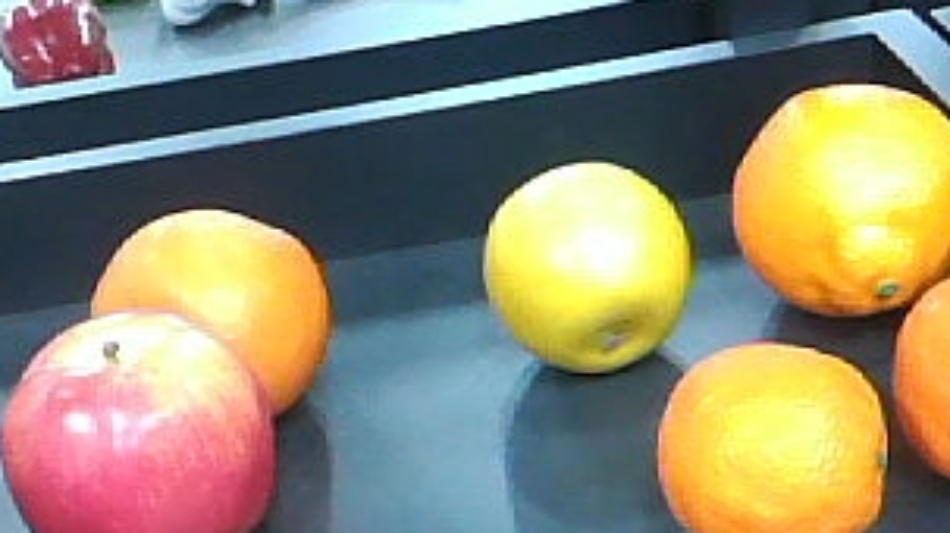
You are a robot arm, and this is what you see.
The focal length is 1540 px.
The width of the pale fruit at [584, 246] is 8 centimetres.
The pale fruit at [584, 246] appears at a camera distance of 60 centimetres.
